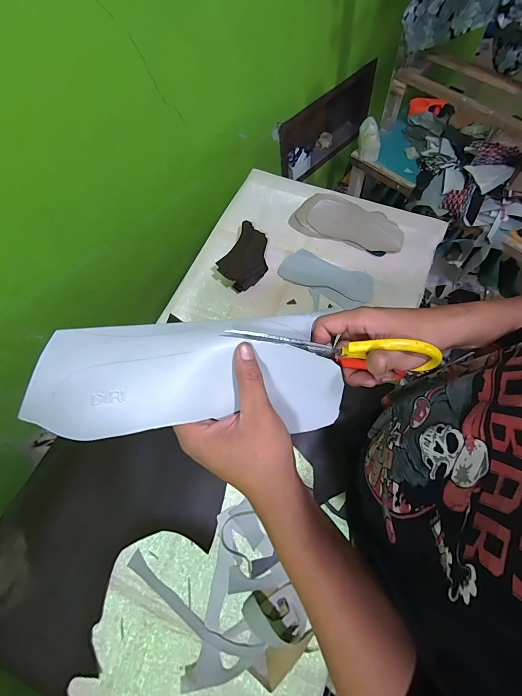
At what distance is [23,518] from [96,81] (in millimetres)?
952

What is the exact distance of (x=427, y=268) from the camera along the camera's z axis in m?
0.805

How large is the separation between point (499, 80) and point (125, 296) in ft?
4.558

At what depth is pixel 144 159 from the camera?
3.132 feet

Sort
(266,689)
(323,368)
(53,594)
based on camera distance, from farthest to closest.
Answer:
(53,594)
(266,689)
(323,368)

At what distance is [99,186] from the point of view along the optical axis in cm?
94.1

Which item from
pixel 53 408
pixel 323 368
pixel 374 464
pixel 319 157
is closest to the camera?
pixel 53 408

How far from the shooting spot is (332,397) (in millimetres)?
343

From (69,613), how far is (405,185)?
1.356 meters

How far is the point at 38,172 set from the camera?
2.716 feet

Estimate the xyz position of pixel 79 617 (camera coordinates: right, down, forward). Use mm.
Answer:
(-299, 444, 674)

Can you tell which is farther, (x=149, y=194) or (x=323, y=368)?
(x=149, y=194)

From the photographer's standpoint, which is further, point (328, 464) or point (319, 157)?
point (319, 157)

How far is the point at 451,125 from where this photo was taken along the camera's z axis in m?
1.003

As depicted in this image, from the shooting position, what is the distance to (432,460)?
12.44 inches

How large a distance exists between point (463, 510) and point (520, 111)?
1194 millimetres

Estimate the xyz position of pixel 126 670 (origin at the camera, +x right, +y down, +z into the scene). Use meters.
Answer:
(-0.208, 0.506, 0.644)

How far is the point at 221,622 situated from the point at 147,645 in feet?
0.407

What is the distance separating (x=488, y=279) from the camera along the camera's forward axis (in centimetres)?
123.5

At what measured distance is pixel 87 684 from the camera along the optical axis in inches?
25.04

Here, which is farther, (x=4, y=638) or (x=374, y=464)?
(x=4, y=638)

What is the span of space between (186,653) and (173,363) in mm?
604

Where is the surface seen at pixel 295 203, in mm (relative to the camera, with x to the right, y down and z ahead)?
(103, -429, 900)
